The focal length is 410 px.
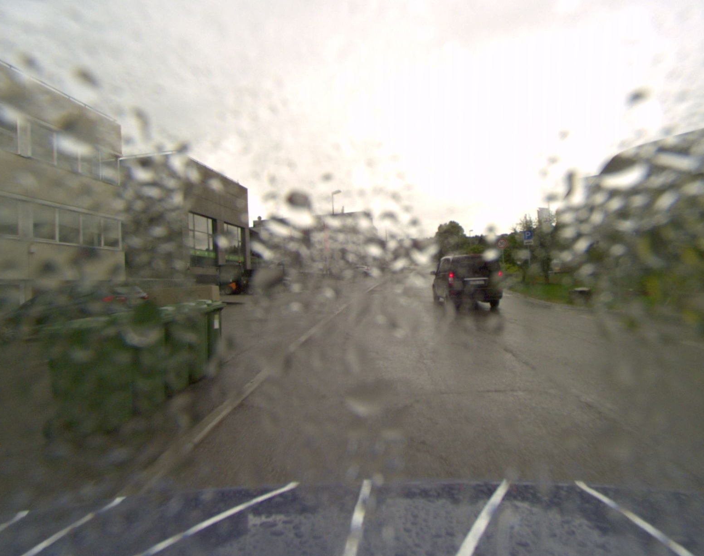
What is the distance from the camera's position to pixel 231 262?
3267 cm

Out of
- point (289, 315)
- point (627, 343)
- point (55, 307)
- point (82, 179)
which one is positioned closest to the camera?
point (627, 343)

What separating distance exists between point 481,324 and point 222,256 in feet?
78.7

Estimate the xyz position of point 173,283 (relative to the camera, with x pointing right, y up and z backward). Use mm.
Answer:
(-10369, -342, -24636)

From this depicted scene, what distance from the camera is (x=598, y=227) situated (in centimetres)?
3369

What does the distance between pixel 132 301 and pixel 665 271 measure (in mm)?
27758

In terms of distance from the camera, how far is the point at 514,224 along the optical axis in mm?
25039

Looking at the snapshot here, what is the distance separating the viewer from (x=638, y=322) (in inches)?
410

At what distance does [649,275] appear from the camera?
24.1 metres

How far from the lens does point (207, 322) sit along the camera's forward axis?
5.91 metres

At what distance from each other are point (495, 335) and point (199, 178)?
24.9 meters

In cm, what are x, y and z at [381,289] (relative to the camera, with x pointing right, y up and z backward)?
(208, -75, -2784)

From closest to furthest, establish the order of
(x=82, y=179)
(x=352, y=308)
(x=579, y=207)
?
(x=352, y=308) → (x=82, y=179) → (x=579, y=207)

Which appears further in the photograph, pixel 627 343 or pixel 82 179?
pixel 82 179

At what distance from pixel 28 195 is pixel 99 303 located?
918cm

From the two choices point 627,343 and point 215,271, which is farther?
point 215,271

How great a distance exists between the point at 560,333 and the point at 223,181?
28.0 m

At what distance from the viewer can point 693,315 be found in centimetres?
1122

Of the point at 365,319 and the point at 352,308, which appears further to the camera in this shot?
the point at 352,308

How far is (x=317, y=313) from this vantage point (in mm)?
14954

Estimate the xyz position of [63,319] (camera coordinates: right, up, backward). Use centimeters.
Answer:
(-730, -106, -1083)

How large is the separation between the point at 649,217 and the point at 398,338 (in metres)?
23.5

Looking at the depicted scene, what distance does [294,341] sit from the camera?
9.34 meters
